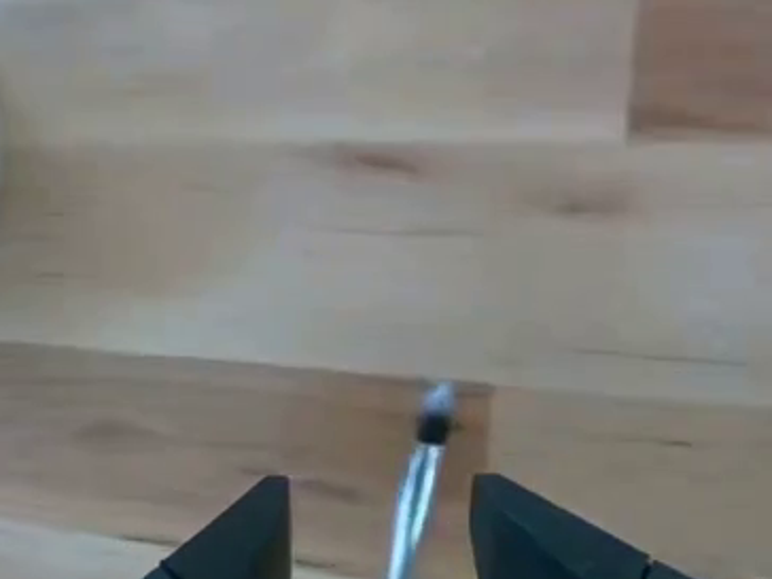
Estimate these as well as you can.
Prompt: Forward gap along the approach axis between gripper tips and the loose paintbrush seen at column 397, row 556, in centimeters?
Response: around 2.6 cm

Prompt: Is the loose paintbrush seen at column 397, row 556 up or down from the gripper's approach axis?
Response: down

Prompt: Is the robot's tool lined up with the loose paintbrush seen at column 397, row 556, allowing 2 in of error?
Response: yes

